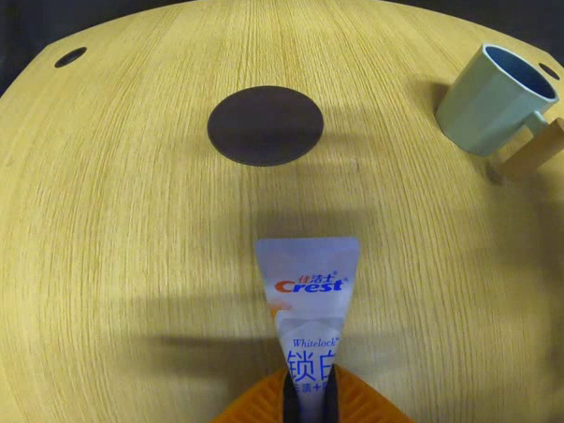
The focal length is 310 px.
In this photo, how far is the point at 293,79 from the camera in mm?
213

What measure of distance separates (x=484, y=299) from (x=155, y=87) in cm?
30.1

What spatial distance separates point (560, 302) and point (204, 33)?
0.420 meters

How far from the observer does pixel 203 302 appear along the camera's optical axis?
0.153 metres

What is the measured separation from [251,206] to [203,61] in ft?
0.531

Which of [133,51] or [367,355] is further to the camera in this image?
[133,51]

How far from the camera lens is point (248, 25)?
24.7 cm

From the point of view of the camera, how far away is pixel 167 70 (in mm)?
220

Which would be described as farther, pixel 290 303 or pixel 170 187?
pixel 170 187

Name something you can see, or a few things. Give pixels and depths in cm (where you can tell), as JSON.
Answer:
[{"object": "round dark coaster", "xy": [266, 125]}, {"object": "white plastic toothpaste tube", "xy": [309, 297]}, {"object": "pale wooden worktop", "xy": [88, 278], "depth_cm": 15.8}]

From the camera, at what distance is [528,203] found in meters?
0.179

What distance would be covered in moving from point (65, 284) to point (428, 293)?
0.763ft

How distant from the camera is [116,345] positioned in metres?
0.143

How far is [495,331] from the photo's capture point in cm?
14.3

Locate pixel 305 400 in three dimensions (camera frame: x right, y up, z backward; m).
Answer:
(0.008, -0.084, -0.096)

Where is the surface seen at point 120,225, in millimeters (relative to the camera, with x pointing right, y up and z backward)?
(-103, -7, -170)

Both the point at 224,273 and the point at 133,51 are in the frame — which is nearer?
the point at 224,273

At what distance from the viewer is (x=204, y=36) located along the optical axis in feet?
0.787
